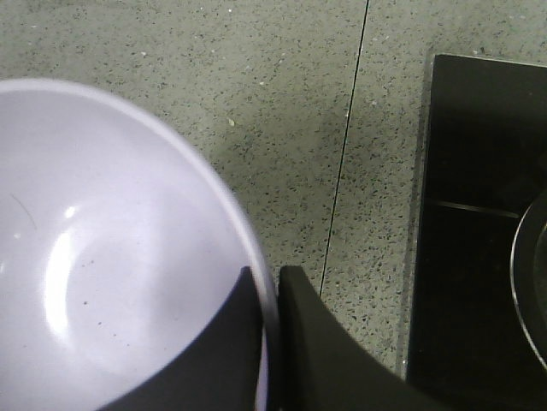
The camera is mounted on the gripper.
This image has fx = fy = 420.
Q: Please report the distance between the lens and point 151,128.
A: 12.4 centimeters from the camera.
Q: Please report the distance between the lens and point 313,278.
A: 29.1 centimeters from the camera.
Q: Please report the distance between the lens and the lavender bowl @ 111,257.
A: 15.7 centimeters from the camera.
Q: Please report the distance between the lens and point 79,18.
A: 38.8 centimeters from the camera.
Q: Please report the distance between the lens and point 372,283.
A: 28.8 centimeters from the camera.
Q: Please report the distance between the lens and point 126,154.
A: 13.9 centimeters from the camera.
